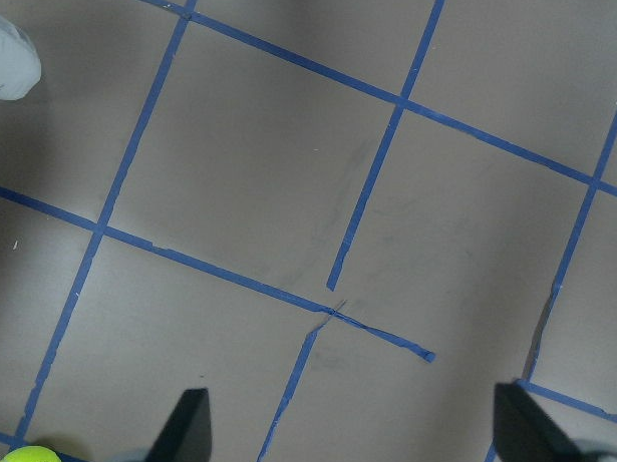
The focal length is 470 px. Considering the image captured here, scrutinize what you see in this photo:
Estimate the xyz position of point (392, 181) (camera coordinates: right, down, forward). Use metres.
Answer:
(0.091, -0.053, 0.502)

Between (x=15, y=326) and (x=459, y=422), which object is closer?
(x=15, y=326)

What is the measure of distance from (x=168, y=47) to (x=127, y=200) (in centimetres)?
16.4

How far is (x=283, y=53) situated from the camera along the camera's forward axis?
0.49 metres

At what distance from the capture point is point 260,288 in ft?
1.62

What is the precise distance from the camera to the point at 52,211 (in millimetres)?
478

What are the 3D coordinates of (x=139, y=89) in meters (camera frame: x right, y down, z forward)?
(-0.174, -0.146, 0.481)

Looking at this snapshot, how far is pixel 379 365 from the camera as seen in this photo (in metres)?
0.51

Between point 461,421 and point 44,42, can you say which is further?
point 461,421

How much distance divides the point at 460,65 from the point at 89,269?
449 millimetres

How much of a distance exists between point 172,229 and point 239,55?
195 mm

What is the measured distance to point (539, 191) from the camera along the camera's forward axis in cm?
51.4

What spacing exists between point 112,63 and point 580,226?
0.53 meters

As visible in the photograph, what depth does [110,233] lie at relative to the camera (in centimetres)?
48.2

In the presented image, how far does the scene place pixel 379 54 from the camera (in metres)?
0.50

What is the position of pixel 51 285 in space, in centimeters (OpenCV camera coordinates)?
(-26.3, 5.6, 48.0)

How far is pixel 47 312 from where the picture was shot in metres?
0.48

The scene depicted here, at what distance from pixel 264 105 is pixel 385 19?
0.16 metres

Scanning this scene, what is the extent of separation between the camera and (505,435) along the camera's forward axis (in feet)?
0.45

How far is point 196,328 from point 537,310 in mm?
375
